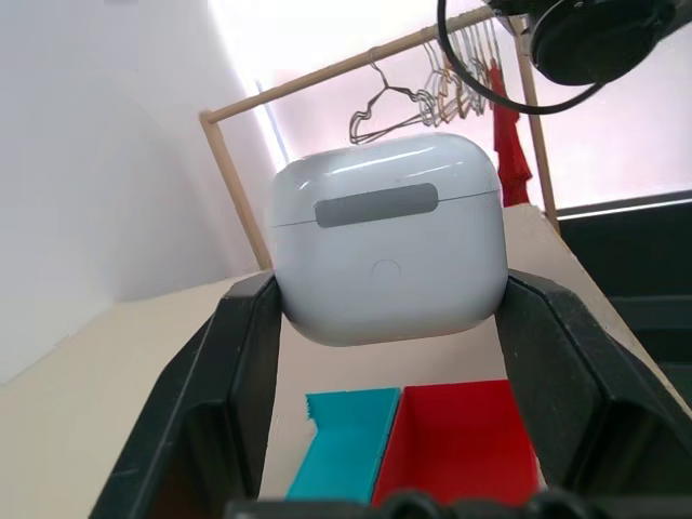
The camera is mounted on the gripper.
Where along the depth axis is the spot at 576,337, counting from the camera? approximately 6.7 cm
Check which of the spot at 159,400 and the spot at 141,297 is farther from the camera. the spot at 141,297
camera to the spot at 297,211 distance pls approximately 9.0 cm
